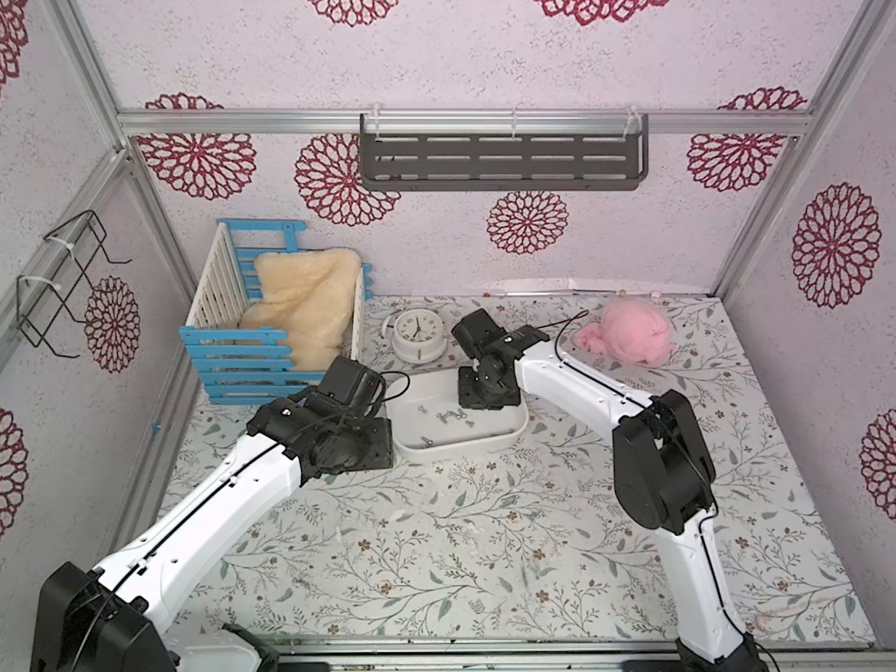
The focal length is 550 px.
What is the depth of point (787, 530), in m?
0.902
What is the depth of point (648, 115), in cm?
92.1
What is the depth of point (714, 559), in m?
0.618
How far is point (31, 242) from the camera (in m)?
0.774
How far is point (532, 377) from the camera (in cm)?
70.3
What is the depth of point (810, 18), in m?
0.844
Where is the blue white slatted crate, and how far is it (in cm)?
(239, 367), 112.2 cm
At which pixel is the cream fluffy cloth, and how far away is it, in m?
(310, 295), 1.111 m
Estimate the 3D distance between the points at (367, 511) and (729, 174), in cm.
91.9
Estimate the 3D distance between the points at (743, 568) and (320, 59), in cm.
104.9
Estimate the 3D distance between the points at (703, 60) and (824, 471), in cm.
72.3
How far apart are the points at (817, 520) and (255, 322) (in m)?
1.087
